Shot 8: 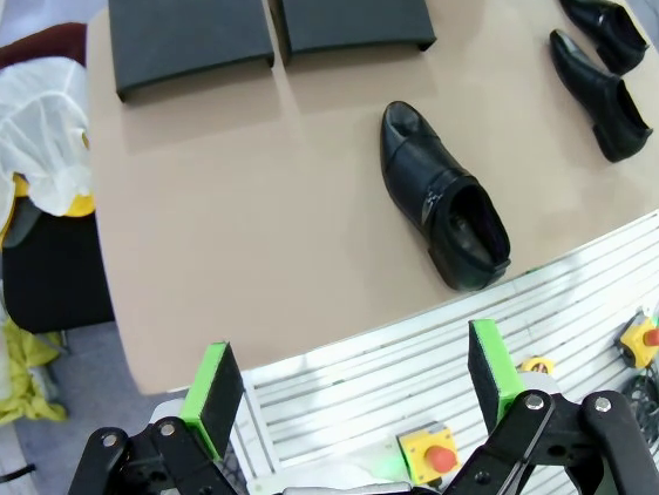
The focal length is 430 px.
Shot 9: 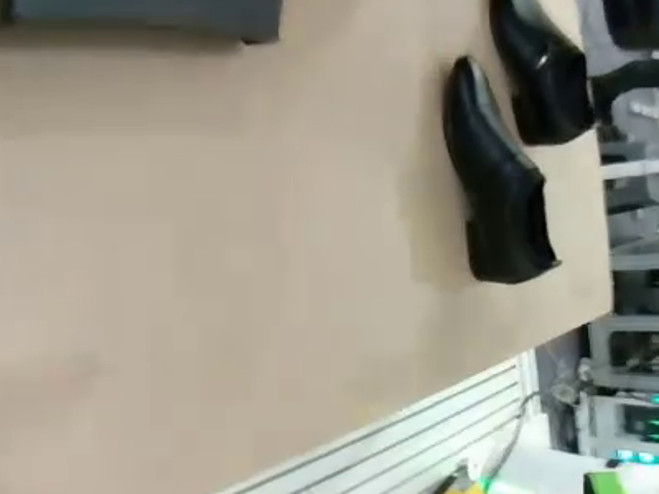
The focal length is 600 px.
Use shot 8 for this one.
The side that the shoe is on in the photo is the right.
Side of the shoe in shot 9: right.
